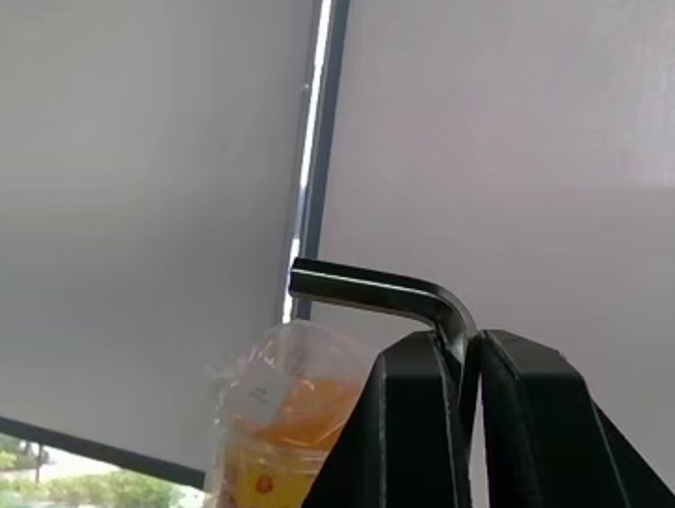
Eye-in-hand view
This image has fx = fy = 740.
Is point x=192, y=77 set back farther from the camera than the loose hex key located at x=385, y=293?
Yes.

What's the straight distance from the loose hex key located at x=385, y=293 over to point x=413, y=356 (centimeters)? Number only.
1.8

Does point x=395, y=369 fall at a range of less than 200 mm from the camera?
Yes.

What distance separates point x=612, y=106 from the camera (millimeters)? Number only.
638

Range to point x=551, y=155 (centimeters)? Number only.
66.4

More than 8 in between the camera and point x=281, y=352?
Yes.

